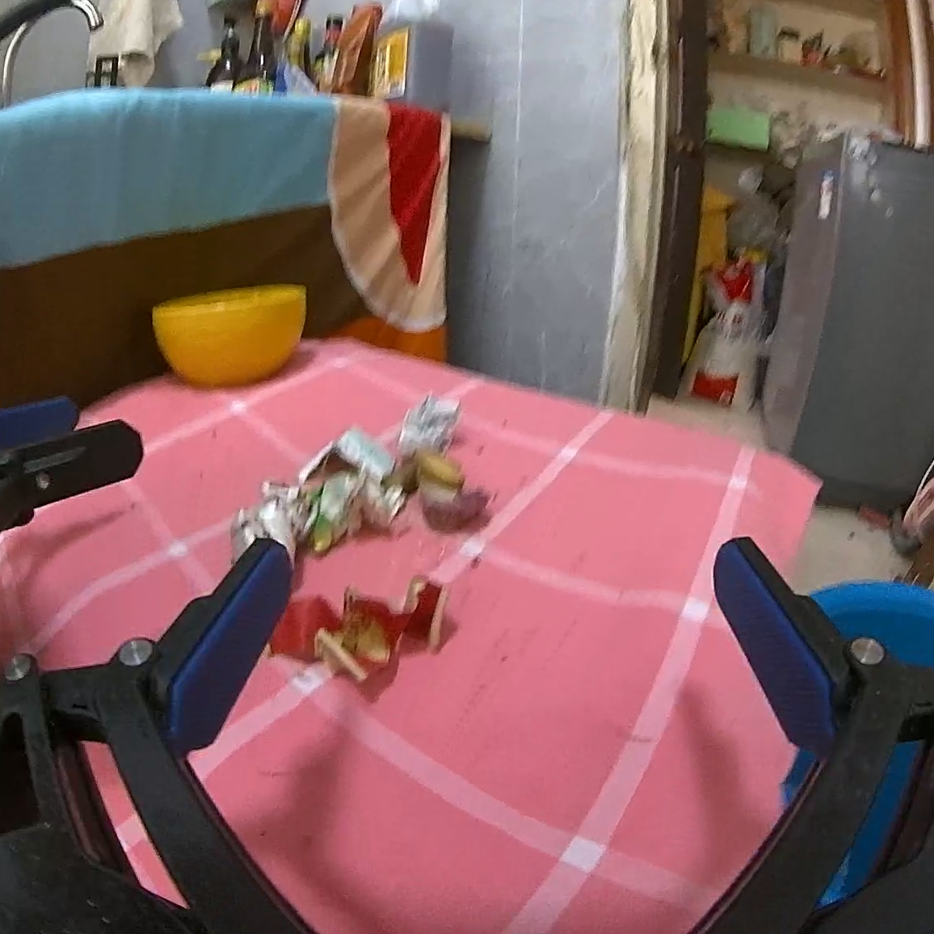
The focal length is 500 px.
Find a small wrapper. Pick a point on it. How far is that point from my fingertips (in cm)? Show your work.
Where the fingertips would meet: at (501, 540), depth ≈ 12.9 cm
Small wrapper: at (431, 425), depth ≈ 29.8 cm
Ahead = object depth − fingertip depth = 29.8 − 12.9 = 16.9 cm
Right of the fingertips ≈ -4.1 cm
Down from the fingertips ≈ -2.4 cm
Distance = √(ahead² + right² + down²) = √(16.9² + (-4.1)² + (-2.4)²) = 17.6 cm
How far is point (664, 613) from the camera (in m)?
0.166
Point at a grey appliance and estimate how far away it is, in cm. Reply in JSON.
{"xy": [902, 239], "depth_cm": 69.9}
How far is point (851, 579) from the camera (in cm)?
77.2
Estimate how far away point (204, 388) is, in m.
0.338
